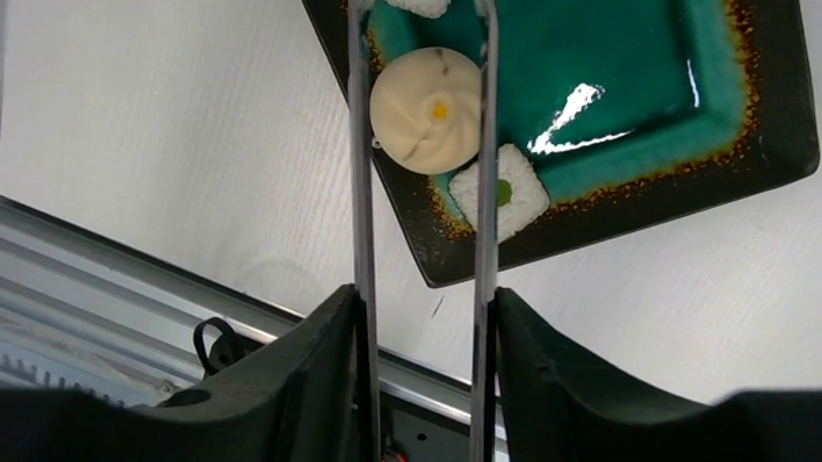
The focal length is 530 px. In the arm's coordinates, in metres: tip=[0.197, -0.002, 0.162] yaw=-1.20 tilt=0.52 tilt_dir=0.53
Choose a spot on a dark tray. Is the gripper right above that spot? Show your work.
Dark tray: pixel (761, 106)
Going straight down, the gripper lands at: (454, 189)
Offset right in the image ≈ 0.144 m
Offset up in the image ≈ 0.044 m
Image right, in the arm's axes = (cos(yaw), sin(yaw)) = (cos(-1.20), sin(-1.20)) = (0.362, -0.932)
Image up, in the arm's axes = (-sin(yaw), cos(yaw)) = (0.932, 0.362)
Move = offset right * image right + offset up * image up = 0.144 * (0.362, -0.932) + 0.044 * (0.932, 0.362) = (0.093, -0.118) m
Goal = tip + move = (0.197, -0.002) + (0.093, -0.118) = (0.290, -0.120) m
Distance to move = sqrt(0.093^2 + (-0.118)^2) = 0.150 m
Lined up (within 0.02 m)? 0.150 >= 0.02, so no
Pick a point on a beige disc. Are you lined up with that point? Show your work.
Beige disc: pixel (428, 109)
Going straight down, the gripper lands at: (454, 189)
Offset right in the image ≈ -0.012 m
Offset up in the image ≈ 0.041 m
Image right, in the arm's axes = (cos(yaw), sin(yaw)) = (cos(-1.20), sin(-1.20)) = (0.362, -0.932)
Image up, in the arm's axes = (-sin(yaw), cos(yaw)) = (0.932, 0.362)
Move = offset right * image right + offset up * image up = -0.012 * (0.362, -0.932) + 0.041 * (0.932, 0.362) = (0.034, 0.026) m
Goal = tip + move = (0.197, -0.002) + (0.034, 0.026) = (0.231, 0.024) m
Distance to move = sqrt(0.034^2 + 0.026^2) = 0.043 m
Lined up (within 0.02 m)? 0.043 >= 0.02, so no
